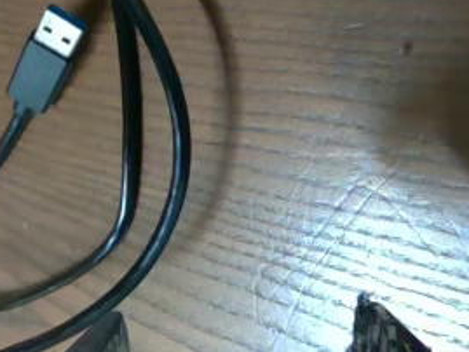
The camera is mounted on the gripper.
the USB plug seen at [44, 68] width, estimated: 1.6 cm.
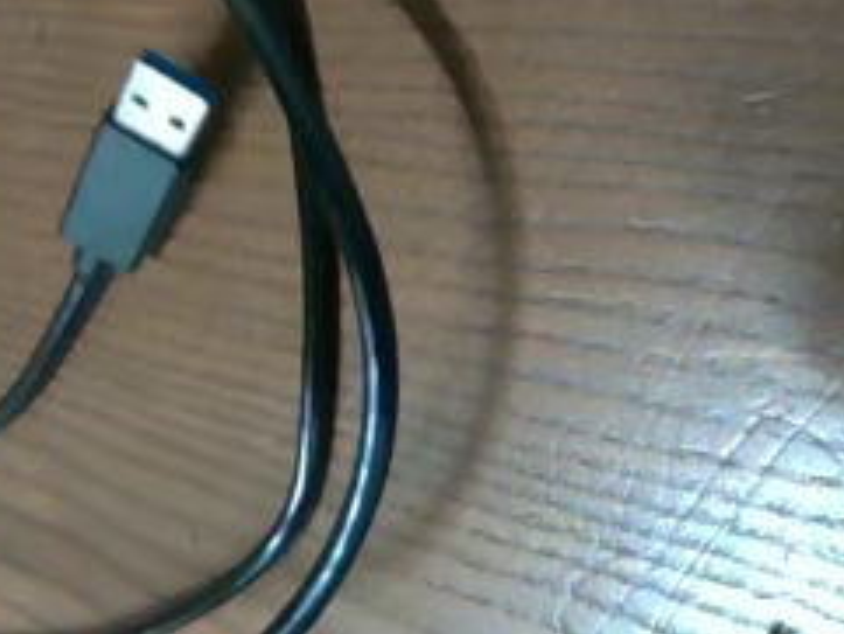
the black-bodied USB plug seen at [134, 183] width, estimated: 1.5 cm.
